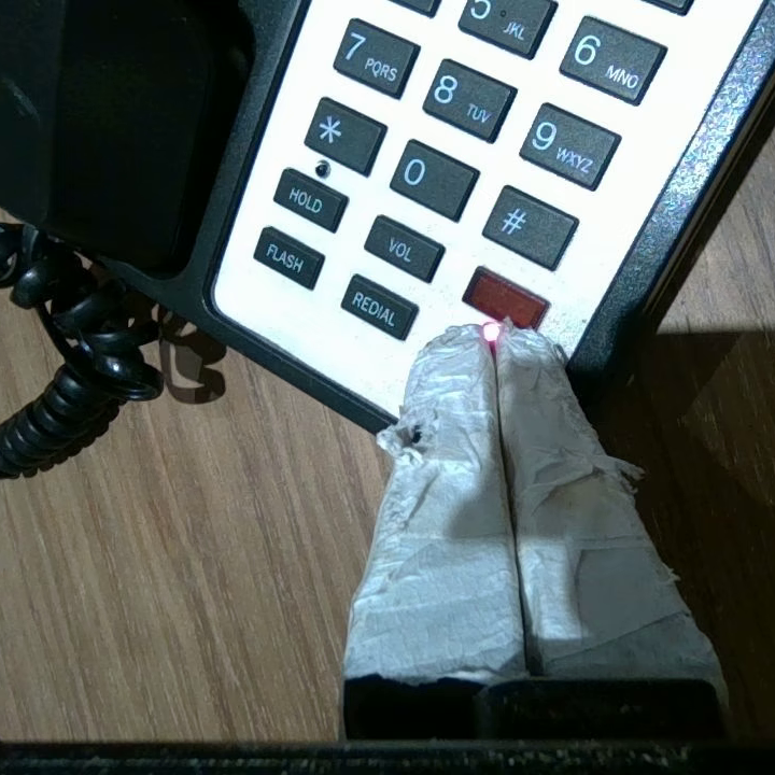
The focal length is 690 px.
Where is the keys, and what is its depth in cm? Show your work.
Location: (438, 163)
Edge pixels: (399, 163), (468, 196)
Size in the image = √((468 − 399)² + (196 − 163)²) = 76 px
Real size ≈ 1.5 cm
Distance = focal length × real size ÷ size in the image = 690 × 1.5 ÷ 76 = 13.6 cm
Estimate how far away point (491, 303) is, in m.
0.129
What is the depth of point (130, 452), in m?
0.199
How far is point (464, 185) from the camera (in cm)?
12.6
